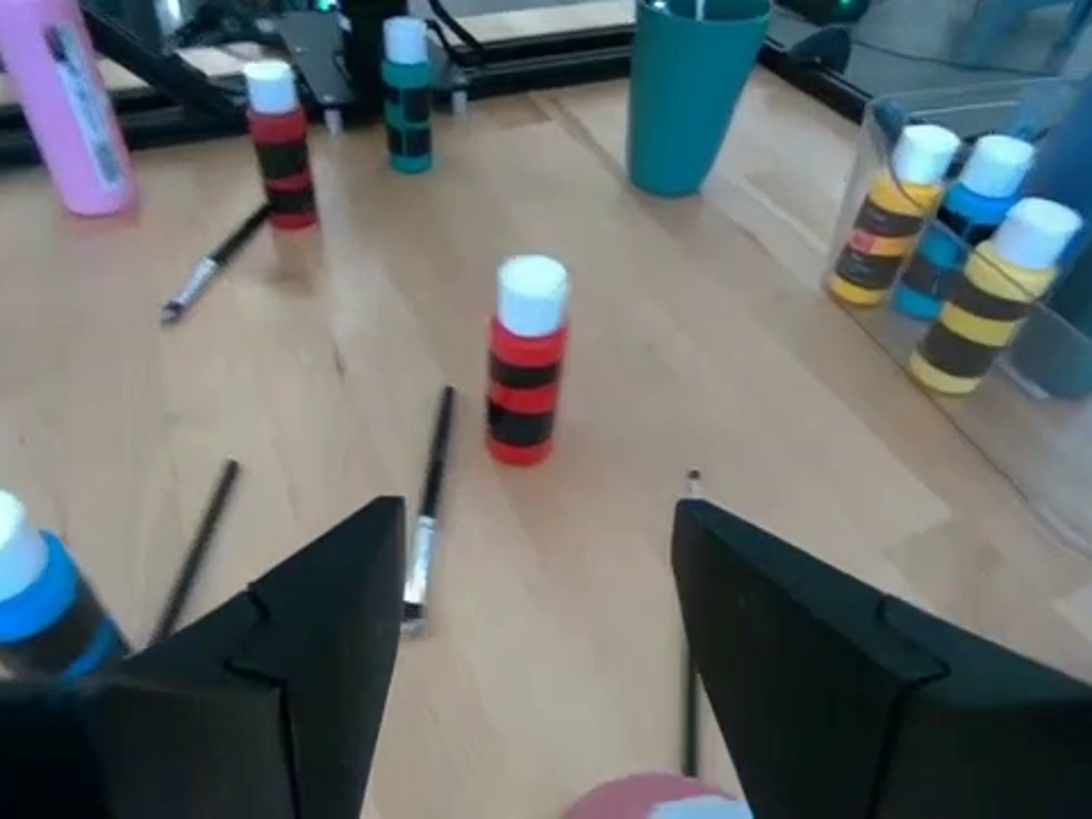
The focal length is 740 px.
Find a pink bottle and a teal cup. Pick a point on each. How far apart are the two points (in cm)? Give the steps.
Pink bottle: pixel (62, 103), depth ≈ 44.1 cm
Teal cup: pixel (692, 96), depth ≈ 47.1 cm
Difference across the image ≈ 38.8 cm
Depth difference = 47.1 - 44.1 = 3.0 cm
Total distance = √(difference across the image² + depth difference²) = √(38.8² + 3.0²) = 38.9 cm
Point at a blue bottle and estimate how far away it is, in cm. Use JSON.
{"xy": [1, 578], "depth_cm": 20.6}
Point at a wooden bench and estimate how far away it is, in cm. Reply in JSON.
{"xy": [710, 342], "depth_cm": 41.9}
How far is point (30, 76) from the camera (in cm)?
42.8
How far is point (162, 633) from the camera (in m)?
0.286
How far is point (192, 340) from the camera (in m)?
0.412
